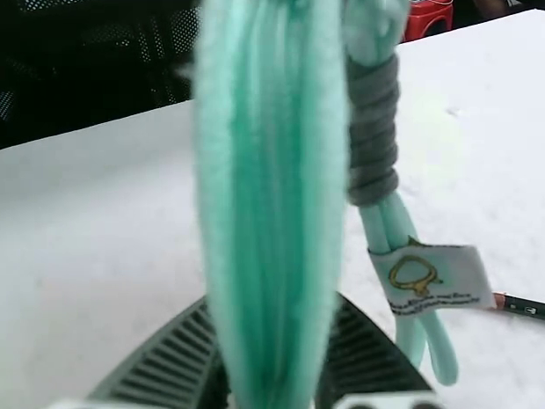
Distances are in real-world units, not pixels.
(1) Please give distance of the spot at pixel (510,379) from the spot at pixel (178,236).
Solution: 244 mm
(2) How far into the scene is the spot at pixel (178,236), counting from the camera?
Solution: 324 mm
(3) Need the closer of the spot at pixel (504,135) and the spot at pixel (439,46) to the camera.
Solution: The spot at pixel (504,135)
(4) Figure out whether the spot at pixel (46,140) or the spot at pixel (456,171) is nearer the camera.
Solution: The spot at pixel (456,171)
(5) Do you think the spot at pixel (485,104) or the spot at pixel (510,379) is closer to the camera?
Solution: The spot at pixel (510,379)
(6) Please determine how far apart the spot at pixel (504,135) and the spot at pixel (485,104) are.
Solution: 59 mm
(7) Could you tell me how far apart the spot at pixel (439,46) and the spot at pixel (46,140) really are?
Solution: 501 mm
